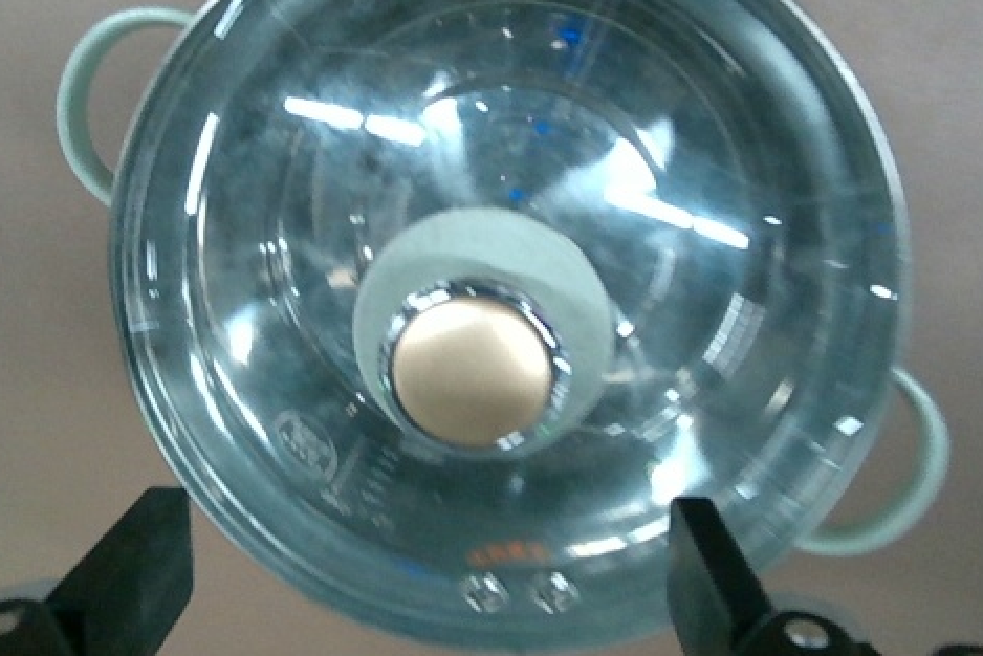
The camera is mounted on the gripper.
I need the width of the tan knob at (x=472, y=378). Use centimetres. 3.6 cm
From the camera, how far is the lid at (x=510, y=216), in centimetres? 20.4 cm
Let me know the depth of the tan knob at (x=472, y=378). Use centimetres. 18.3 cm
